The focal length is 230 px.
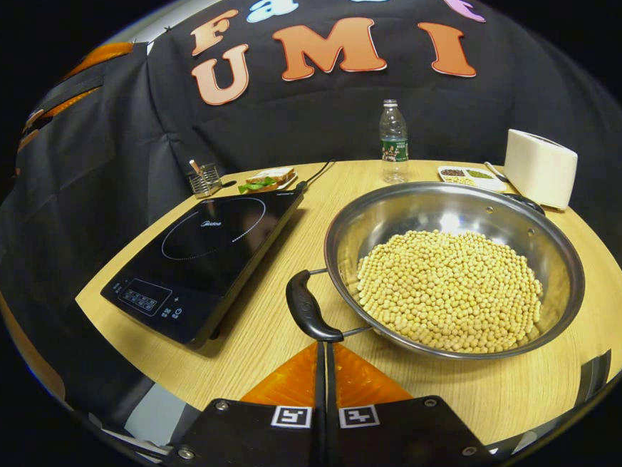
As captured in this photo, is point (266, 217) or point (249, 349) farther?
point (266, 217)

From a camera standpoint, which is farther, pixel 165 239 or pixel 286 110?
pixel 286 110

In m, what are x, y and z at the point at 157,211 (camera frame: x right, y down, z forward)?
(-0.671, -0.120, 0.827)

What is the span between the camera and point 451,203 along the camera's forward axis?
0.921 feet

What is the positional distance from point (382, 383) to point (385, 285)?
0.15 meters

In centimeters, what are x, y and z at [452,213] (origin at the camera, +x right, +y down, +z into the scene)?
(20.2, -3.6, 28.1)

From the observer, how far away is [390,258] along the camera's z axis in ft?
0.85

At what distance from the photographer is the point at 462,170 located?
0.46m

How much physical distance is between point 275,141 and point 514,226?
786 mm

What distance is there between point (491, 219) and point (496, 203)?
0.03 m

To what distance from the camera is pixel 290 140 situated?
760mm

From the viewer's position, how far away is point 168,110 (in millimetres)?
729

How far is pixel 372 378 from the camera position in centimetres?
8.9

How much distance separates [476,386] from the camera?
0.345ft

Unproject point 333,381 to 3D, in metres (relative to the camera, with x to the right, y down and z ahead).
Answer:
(0.010, 0.083, 0.090)

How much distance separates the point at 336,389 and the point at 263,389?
35mm

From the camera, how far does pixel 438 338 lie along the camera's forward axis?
159mm

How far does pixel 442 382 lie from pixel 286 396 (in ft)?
0.46

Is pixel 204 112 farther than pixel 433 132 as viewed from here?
Yes

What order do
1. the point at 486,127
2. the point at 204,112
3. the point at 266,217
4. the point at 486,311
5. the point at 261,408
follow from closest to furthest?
the point at 261,408 → the point at 486,311 → the point at 266,217 → the point at 486,127 → the point at 204,112

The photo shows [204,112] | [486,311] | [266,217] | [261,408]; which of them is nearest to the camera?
[261,408]

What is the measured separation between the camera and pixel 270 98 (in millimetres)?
667

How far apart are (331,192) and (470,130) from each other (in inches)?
21.44
